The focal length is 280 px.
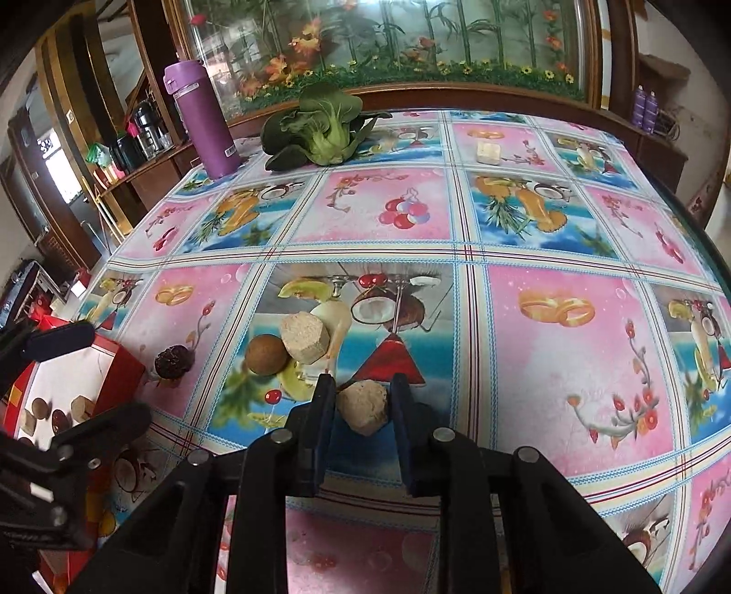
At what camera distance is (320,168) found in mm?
303

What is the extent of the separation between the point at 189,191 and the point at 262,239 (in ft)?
0.914

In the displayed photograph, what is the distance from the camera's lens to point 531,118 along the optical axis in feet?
1.036

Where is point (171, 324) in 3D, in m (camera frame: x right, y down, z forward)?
(-0.149, 0.012, 0.183)

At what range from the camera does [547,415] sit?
10.4cm

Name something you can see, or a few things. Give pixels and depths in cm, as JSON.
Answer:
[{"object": "purple flask", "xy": [201, 120], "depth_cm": 30.3}, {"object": "tablecloth", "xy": [548, 365], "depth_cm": 11.8}, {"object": "dark wrinkled fruit", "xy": [172, 360], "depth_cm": 14.6}, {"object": "tan chunk", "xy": [363, 408], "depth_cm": 11.1}, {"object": "brown round fruit", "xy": [267, 354], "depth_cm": 13.3}]

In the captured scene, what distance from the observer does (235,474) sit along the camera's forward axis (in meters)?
0.065

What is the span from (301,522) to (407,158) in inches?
13.09

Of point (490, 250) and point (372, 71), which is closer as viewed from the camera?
point (490, 250)

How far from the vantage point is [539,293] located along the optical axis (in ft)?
0.476

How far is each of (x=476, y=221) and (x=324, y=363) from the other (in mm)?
151

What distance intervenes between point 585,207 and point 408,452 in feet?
0.891

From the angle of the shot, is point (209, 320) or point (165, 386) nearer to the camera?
point (165, 386)

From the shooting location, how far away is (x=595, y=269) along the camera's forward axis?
148 mm

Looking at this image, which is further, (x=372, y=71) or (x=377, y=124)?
(x=372, y=71)

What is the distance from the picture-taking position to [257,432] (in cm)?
12.3

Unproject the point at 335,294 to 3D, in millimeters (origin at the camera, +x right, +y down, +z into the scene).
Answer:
(-17, -9, 171)

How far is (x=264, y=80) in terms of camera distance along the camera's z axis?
87.6cm
